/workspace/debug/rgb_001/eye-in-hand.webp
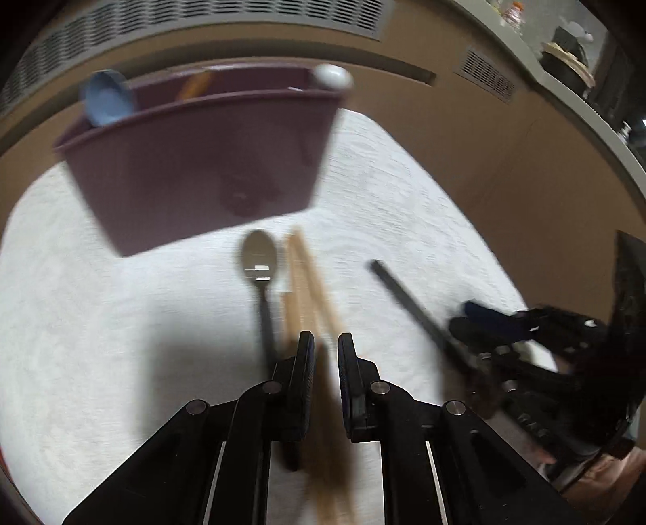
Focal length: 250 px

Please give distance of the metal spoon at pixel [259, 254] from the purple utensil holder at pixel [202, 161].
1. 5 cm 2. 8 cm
2
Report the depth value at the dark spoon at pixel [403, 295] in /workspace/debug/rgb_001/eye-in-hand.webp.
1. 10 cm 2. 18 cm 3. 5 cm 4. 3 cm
2
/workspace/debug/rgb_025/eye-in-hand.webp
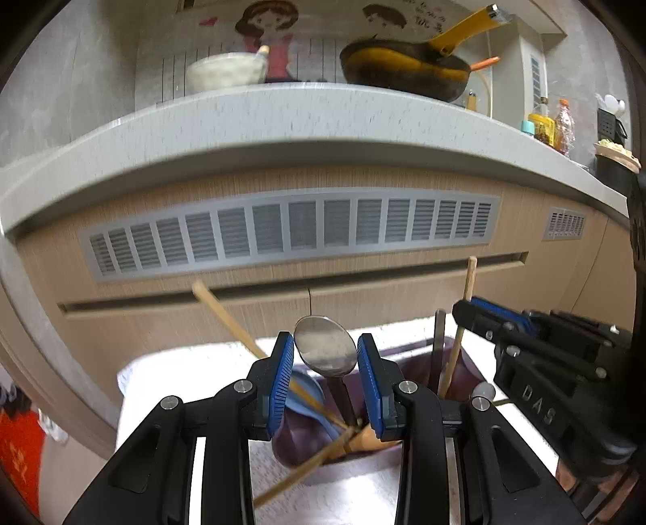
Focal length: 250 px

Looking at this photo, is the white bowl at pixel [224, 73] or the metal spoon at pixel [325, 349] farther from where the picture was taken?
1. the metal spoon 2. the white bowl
2
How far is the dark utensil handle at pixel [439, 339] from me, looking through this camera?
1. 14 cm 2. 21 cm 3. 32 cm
2
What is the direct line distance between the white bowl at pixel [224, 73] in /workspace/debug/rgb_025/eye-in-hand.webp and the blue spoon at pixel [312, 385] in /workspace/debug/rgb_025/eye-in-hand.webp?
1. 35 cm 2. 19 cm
1
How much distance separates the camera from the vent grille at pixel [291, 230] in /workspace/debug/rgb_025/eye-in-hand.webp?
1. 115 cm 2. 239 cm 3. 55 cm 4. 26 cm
4
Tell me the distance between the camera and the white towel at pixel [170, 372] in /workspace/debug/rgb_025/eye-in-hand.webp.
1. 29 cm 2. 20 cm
1
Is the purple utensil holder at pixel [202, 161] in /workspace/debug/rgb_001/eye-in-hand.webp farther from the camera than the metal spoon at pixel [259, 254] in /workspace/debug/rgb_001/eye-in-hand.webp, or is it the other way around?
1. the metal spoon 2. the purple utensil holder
1
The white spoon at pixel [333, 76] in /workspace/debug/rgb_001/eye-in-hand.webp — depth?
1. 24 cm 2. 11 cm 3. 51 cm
2
